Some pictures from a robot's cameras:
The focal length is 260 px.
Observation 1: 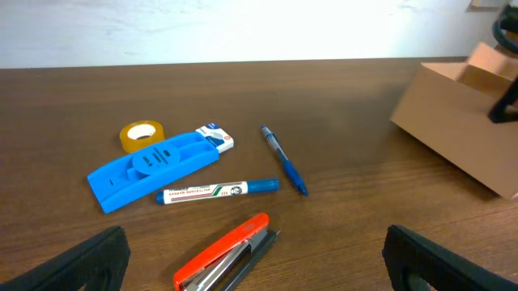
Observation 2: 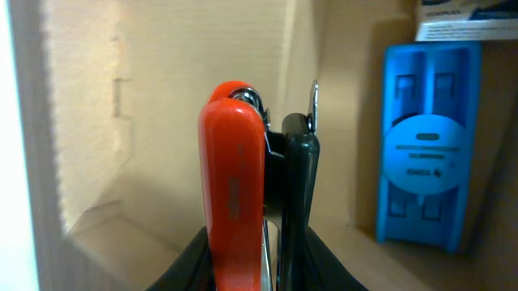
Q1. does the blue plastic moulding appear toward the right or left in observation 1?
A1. left

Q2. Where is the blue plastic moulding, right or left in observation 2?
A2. right

